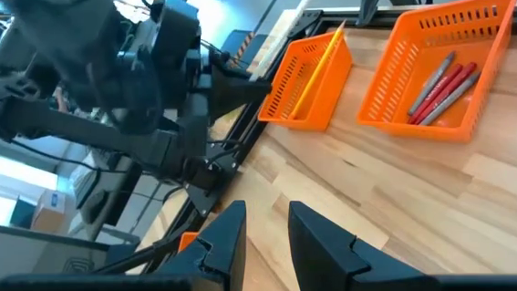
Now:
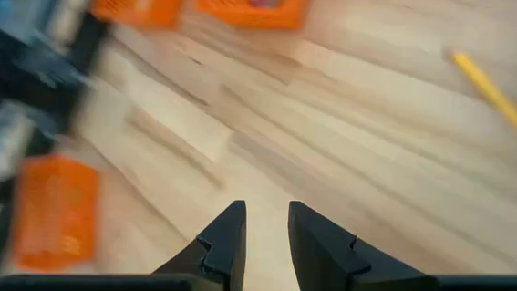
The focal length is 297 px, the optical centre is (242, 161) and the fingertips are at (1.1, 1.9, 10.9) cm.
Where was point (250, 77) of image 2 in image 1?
[410, 184]
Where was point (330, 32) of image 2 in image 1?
[510, 149]
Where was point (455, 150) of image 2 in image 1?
out of view
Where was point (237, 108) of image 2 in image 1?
[395, 214]
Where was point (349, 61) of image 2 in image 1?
out of view
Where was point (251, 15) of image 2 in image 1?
[420, 131]
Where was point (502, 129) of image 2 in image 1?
out of view
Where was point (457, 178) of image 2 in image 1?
out of view
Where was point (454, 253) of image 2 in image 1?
out of view
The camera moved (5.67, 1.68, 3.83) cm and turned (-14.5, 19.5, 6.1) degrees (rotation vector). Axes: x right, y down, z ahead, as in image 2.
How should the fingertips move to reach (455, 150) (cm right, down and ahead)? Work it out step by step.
Match in image 1: out of view, so can't triangulate
Estimated depth ~ 22.8 cm
Right of the camera ~ 16.6 cm
Down from the camera ~ -0.8 cm
From the fingertips = (right, down, depth) - fingertips = (16.6, -0.8, 22.8) - (1.1, 1.9, 10.9) = (15.5, -2.7, 11.9) cm
Is that point where the fingertips would close? no
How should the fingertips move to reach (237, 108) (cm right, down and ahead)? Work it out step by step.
Match in image 1: (395, 214)
Lens distortion: small
With the camera's turn undone = (395, 214) rotated by (14.5, -19.5, -6.1) degrees = (282, 126)
Shift in x = 282 - 237 = 45 px
Pixels from centre = 282 - 242 = 40 px
Depth = (focal length * move right - pixels from centre * move ahead) / shift = (297 * 5.67 - 40 * 3.83) / 45 = (1683.99 - 153.2) / 45 = 1530.79 / 45 = 34.0 cm
Right of the camera = (x - centre x) * depth / focal length = (237 - 242) * 34.0 / 297 = -0.6 cm
Down from the camera = (y - centre y) * depth / focal length = (108 - 161) * 34.0 / 297 = -6.1 cm
From the fingertips = (right, down, depth) - fingertips = (-0.6, -6.1, 34.0) - (1.1, 1.9, 10.9) = (-1.7, -8.0, 23.1) cm
Is that point where the fingertips would close? no
